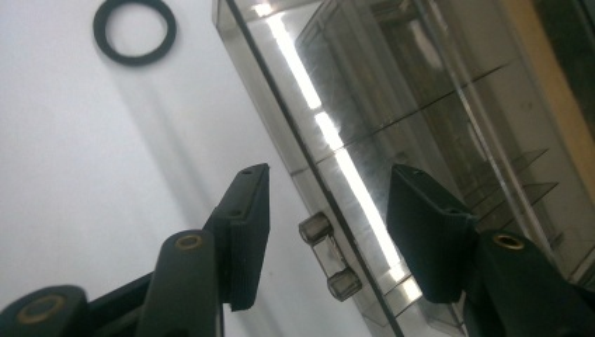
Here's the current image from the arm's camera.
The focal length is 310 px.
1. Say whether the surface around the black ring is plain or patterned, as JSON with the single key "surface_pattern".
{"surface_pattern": "plain"}
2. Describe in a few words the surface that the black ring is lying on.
a smooth, plain white surface
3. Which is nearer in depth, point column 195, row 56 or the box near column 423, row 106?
That's the box near column 423, row 106.
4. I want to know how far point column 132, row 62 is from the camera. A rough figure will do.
Looks like 7 inches.
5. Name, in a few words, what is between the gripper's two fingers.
the clear handle on the transparent container
